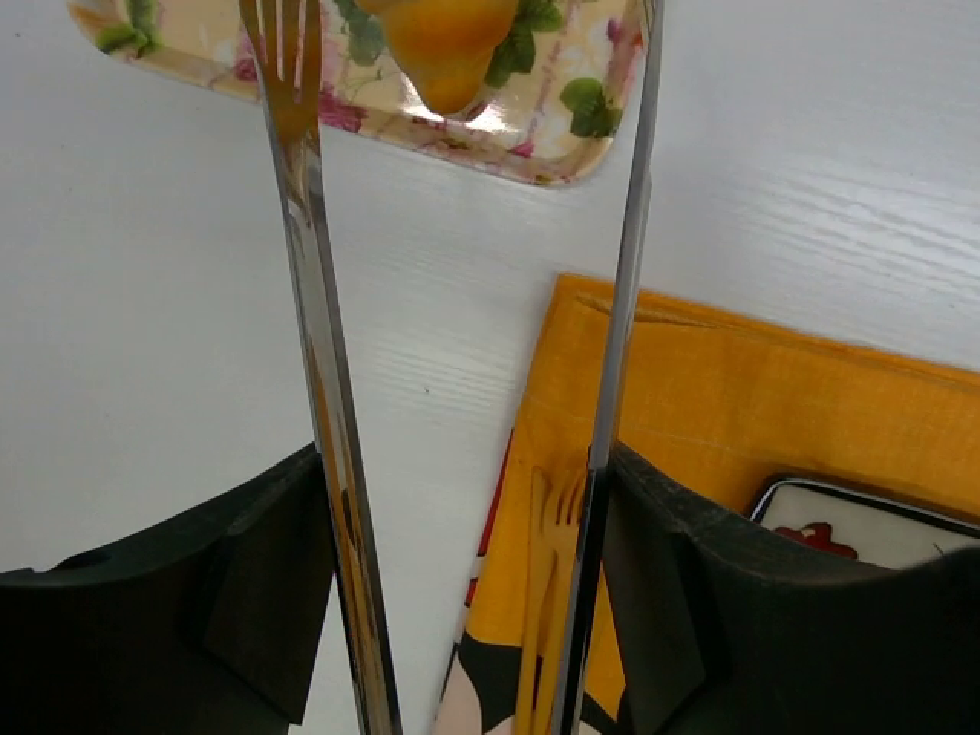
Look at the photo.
> Forward distance along the gripper's axis, fingertips to the tray at x=559, y=80?
A: 23.5 cm
B: 41.1 cm
C: 13.4 cm
D: 7.7 cm
C
> What's the depth of the bread in this frame?
A: 18.9 cm
B: 8.8 cm
A
> Could you tell me how far to the left or right the bread is from the fingers, in cm?
0.9 cm left
> How much do the fingers need to go left or right to get in line with the tray at x=559, y=80?
A: 3.0 cm left
B: 3.0 cm right
B
